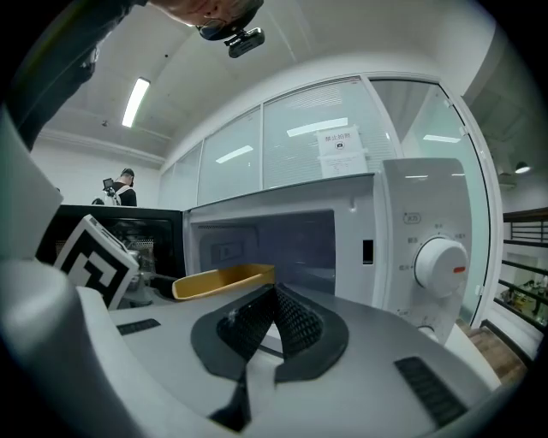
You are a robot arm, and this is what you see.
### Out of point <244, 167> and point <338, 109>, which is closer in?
Point <338, 109>

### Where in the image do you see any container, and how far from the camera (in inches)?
<223, 281>, 9.4 inches

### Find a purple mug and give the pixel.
Not in view

